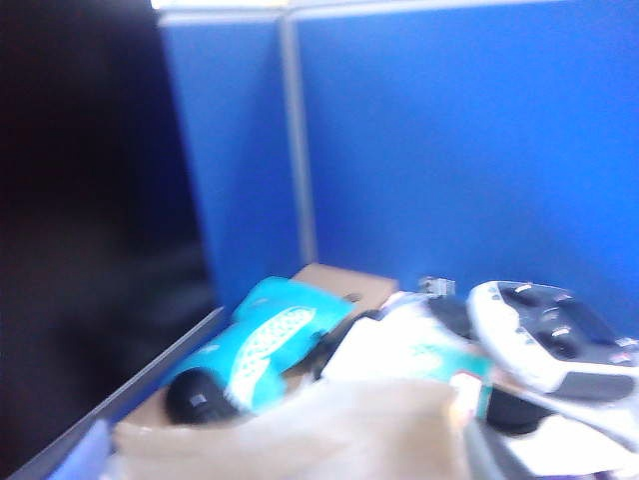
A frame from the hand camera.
depth from camera for point (x=64, y=65) approx. 27.6 cm
Along the viewing direction, how far away is the teal packet at (x=271, y=345)? approx. 56.1 cm
Is it point (x=198, y=226) or point (x=210, y=145) that's farther from the camera? point (x=210, y=145)
Who is nearer to the camera, point (x=578, y=352) or point (x=426, y=402)? point (x=426, y=402)
How much distance separates the camera from point (x=624, y=375)? approx. 46.1 cm
What distance separates point (x=162, y=400) from the camera? approx. 52.7 cm
In the actual world, point (x=210, y=145) is how far from the teal packet at (x=271, y=345)? approx. 25.9 cm
In three-dimensional space, how far apart are point (x=64, y=65) and point (x=198, y=226)? approx. 16.4 cm
